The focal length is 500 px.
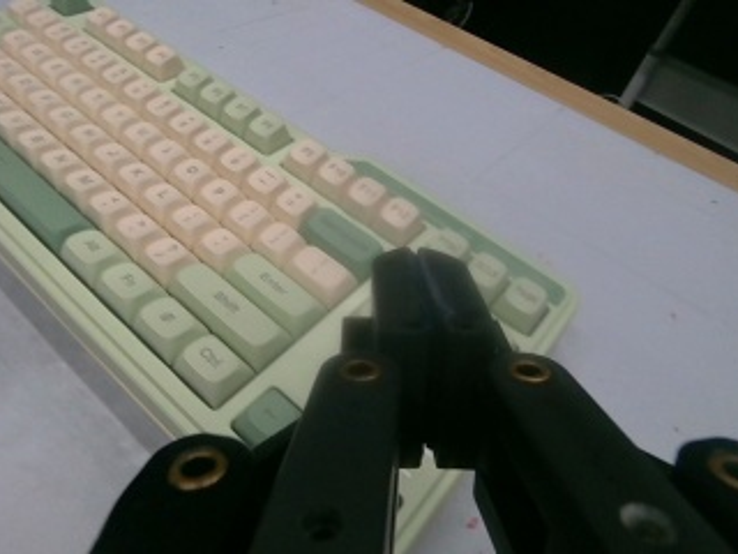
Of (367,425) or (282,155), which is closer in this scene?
(367,425)

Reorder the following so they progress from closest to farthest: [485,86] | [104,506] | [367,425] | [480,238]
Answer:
[367,425] → [104,506] → [480,238] → [485,86]

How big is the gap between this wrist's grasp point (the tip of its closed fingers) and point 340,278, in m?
0.09

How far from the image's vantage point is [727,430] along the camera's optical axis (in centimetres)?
22.5

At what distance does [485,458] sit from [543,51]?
1.84 m

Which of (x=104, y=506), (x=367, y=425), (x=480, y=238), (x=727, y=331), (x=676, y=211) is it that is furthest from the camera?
(x=676, y=211)

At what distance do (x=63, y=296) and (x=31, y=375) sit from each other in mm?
31

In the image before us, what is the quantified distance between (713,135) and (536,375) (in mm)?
1699

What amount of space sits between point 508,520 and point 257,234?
16.9 centimetres

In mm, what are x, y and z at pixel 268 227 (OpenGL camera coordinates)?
(-43, 21, -217)

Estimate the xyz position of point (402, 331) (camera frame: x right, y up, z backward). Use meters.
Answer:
(0.005, -0.009, -0.080)

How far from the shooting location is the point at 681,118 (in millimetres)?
1445

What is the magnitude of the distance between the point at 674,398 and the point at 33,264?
28.3 centimetres

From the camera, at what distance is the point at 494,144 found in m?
0.35

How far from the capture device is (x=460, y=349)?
7.8cm

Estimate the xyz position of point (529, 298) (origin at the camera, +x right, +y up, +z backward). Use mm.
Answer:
(64, -9, -201)

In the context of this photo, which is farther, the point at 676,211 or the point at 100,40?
the point at 676,211

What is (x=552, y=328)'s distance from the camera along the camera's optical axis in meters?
0.21

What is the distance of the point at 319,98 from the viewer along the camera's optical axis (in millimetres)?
352

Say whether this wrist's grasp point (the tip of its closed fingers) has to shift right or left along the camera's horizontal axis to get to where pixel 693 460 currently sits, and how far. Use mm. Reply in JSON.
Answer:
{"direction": "right", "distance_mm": 29}

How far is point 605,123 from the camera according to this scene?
1.387ft

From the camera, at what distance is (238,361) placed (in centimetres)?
17.2

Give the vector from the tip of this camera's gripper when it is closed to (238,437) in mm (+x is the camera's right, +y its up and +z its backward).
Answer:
(-52, -45, -50)

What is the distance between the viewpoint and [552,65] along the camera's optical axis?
165.1 centimetres

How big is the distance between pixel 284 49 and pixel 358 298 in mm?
271

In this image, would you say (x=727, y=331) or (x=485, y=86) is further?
(x=485, y=86)

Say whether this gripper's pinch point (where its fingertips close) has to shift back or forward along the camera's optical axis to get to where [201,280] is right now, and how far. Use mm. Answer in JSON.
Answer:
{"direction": "forward", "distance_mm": 78}
